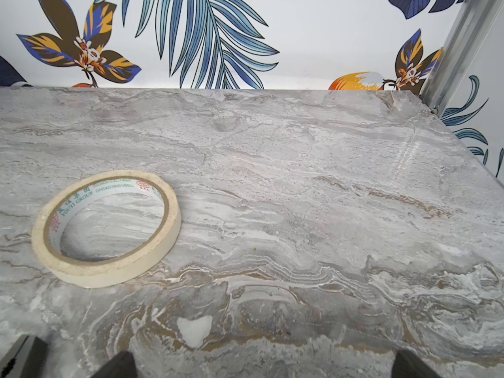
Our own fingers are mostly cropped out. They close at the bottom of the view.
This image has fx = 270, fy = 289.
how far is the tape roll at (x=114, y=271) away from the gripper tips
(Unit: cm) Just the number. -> 12.6
